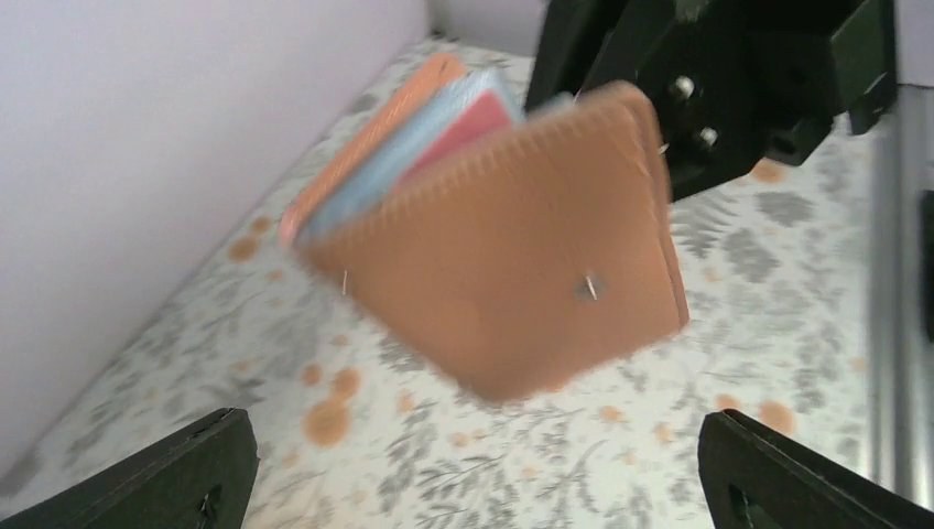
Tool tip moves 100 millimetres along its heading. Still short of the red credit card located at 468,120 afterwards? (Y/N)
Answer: N
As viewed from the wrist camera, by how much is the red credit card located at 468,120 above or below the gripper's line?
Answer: up: 53 millimetres
